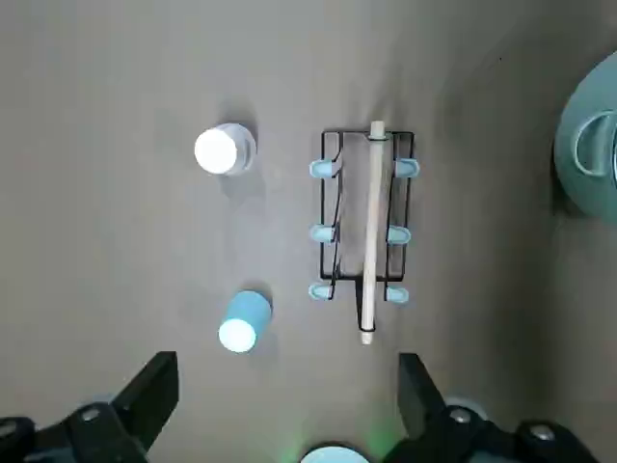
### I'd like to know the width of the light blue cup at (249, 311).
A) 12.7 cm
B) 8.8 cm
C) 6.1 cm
C) 6.1 cm

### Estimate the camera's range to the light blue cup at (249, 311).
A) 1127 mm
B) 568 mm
B) 568 mm

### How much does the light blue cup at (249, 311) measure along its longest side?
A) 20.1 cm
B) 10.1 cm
B) 10.1 cm

